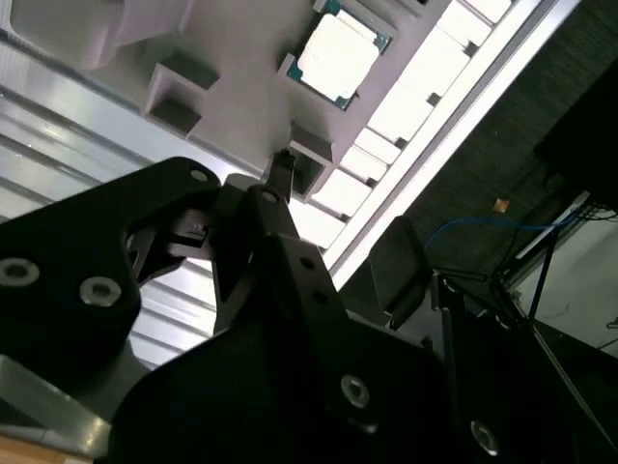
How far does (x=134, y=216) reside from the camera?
0.281 feet

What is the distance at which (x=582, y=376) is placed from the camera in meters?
1.55

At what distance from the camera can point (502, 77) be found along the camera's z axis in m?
0.27

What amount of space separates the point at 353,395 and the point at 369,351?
13mm

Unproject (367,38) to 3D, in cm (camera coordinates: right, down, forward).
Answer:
(3.8, -12.2, 24.2)

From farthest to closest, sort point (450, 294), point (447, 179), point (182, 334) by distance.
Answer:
point (447, 179) → point (182, 334) → point (450, 294)

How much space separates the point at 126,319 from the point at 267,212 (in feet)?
0.17

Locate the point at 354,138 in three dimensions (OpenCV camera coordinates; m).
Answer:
(0.036, -0.068, 0.290)

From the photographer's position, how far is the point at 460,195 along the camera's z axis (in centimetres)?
123.8

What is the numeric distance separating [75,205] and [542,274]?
127.3cm

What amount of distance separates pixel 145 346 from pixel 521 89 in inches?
44.54

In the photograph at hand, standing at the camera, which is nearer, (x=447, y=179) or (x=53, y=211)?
(x=53, y=211)

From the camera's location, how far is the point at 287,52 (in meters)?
0.26

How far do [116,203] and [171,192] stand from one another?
0.58 inches

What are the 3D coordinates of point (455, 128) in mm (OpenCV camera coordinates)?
(113, -77, 291)

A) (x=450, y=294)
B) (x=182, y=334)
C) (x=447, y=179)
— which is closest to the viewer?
(x=450, y=294)

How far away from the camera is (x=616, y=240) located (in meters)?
1.16

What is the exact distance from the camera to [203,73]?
0.26m

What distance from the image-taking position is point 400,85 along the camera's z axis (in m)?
0.28

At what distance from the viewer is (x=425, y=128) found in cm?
29.1

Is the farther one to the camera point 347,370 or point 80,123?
point 80,123

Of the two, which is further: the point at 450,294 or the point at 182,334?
the point at 182,334

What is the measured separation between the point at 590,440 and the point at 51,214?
12.3 centimetres
